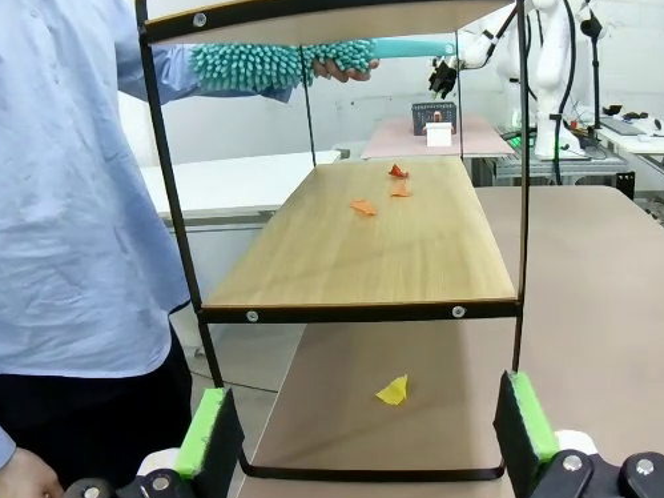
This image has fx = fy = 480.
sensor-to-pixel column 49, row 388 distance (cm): 43.4
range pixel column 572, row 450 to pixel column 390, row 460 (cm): 30.3
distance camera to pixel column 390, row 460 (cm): 36.7
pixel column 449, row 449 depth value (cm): 36.8
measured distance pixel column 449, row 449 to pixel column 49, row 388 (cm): 40.0
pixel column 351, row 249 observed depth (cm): 36.3
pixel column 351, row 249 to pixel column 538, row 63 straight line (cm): 175.2
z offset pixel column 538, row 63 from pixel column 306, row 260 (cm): 136.9
